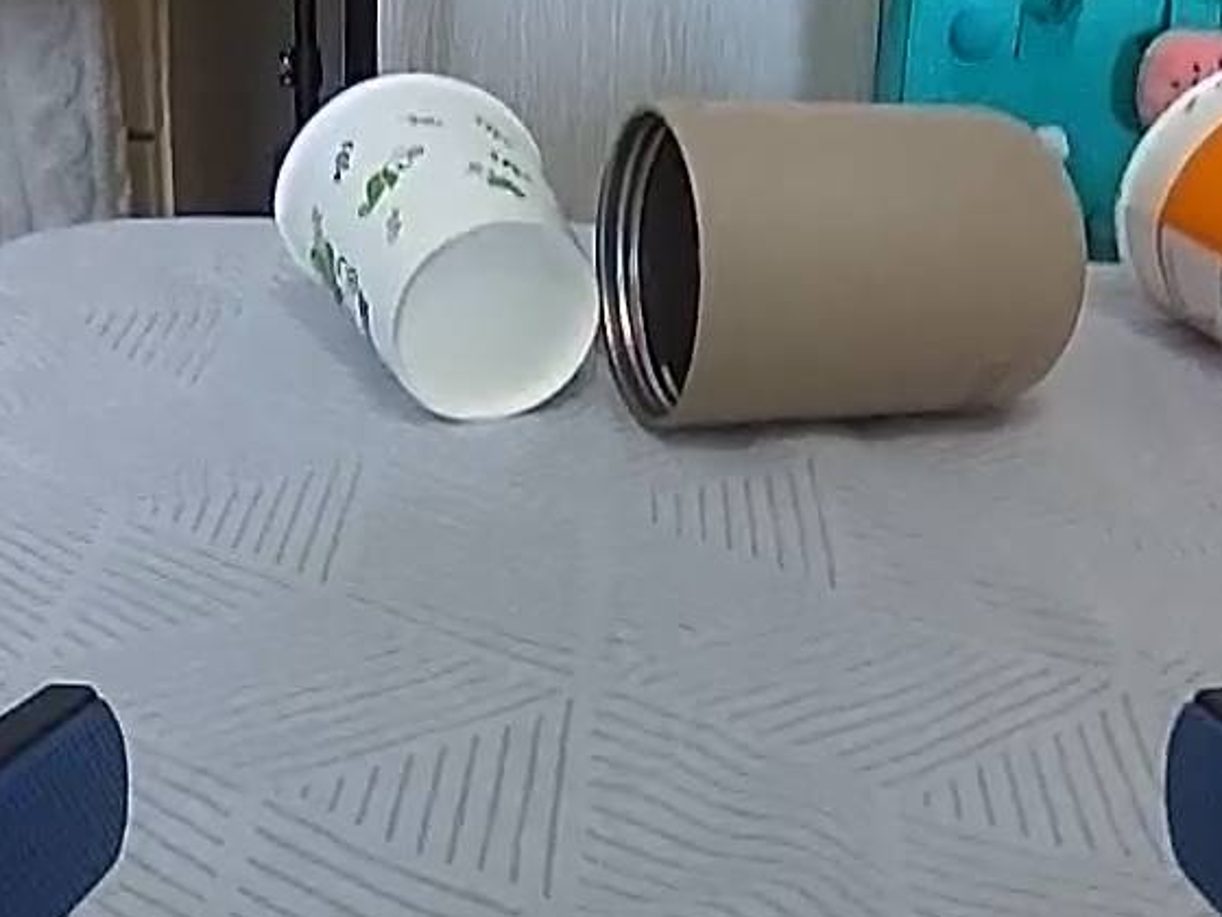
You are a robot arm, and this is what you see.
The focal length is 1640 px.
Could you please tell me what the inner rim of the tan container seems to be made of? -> It seems to be made of shiny metal, such as stainless steel.
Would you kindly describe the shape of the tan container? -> It is a cylinder with an open end.
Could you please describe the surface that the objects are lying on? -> They are lying on a light grey surface patterned with lines that form triangles.
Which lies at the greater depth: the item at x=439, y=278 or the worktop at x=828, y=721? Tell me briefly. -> The more distant is the item at x=439, y=278.
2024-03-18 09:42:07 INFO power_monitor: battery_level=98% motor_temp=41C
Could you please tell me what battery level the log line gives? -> The log line gives a battery level of 98%.
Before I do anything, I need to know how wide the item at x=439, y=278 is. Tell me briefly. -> That'd be about 6.0 cm.
